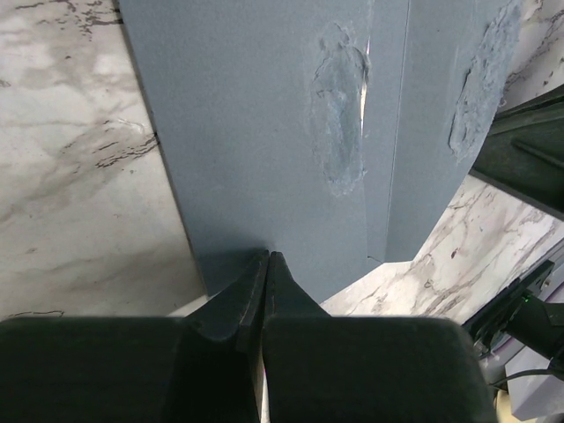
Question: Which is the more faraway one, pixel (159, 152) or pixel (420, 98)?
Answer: pixel (420, 98)

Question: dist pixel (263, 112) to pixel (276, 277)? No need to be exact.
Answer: 0.06 m

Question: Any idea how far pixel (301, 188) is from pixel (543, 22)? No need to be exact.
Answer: 0.19 m

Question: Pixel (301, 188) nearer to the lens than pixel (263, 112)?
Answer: no

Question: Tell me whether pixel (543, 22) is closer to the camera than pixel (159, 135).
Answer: no

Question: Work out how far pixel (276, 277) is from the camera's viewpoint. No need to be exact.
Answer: 0.11 m

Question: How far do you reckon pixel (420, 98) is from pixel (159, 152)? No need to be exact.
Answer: 0.11 m

